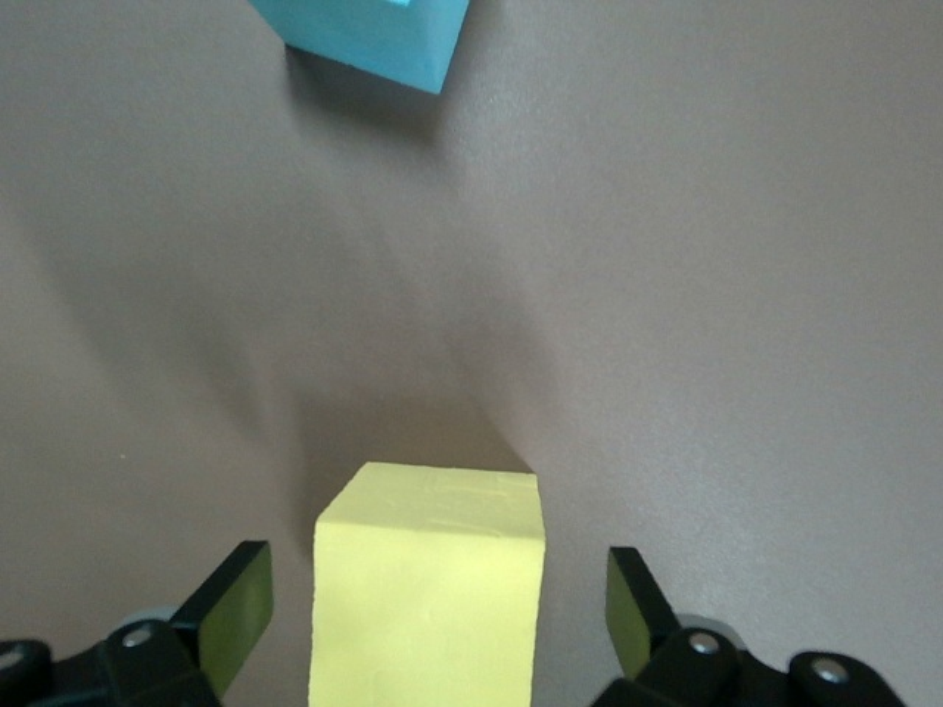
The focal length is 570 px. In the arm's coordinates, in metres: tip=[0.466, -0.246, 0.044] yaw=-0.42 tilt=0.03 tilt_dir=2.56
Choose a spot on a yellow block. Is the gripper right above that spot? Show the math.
Yellow block: pixel (429, 588)
Going straight down, the gripper lands at: (440, 575)
Error right in the picture ≈ -0.002 m
Error up in the picture ≈ 0.000 m
Picture right, in the arm's axes = (cos(yaw), sin(yaw)) = (cos(-0.42), sin(-0.42)) = (0.913, -0.408)
Picture up, in the arm's axes = (-sin(yaw), cos(yaw)) = (0.408, 0.913)
Move = error right · picture right + error up · picture up = -0.002 · (0.913, -0.408) + 0.000 · (0.408, 0.913) = (-0.002, 0.001) m
Goal = tip + move = (0.466, -0.246) + (-0.002, 0.001) = (0.464, -0.245) m
Distance to move = √((-0.002)² + 0.001²) = 0.002 m
Lined up (within 0.02 m)? 0.002 < 0.02, so yes
